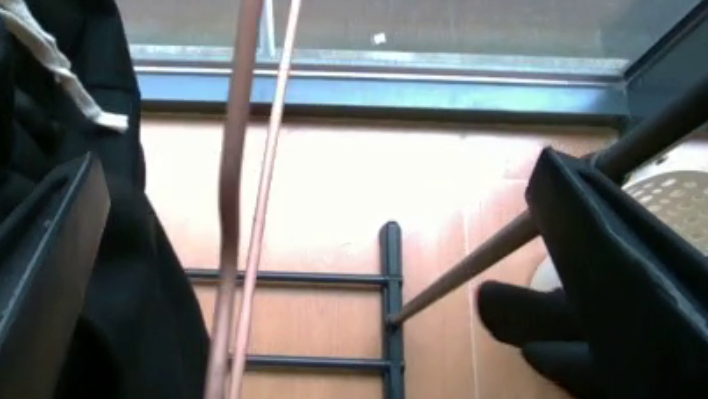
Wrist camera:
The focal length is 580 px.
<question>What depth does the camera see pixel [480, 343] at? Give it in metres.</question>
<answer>Pixel [480, 343] sits 1.191 metres from the camera.</answer>
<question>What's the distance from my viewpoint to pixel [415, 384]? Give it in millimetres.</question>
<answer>The depth of pixel [415, 384] is 1151 millimetres.</answer>
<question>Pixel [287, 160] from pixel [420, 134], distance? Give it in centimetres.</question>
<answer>The real-world distance between pixel [287, 160] and pixel [420, 134] is approximately 31.1 centimetres.</answer>
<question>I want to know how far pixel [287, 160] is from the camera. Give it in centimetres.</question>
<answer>Pixel [287, 160] has a depth from the camera of 127.2 centimetres.</answer>
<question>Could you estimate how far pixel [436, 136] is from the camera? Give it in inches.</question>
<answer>Pixel [436, 136] lies at roughly 52.4 inches from the camera.</answer>
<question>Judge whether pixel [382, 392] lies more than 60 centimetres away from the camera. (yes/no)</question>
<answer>yes</answer>
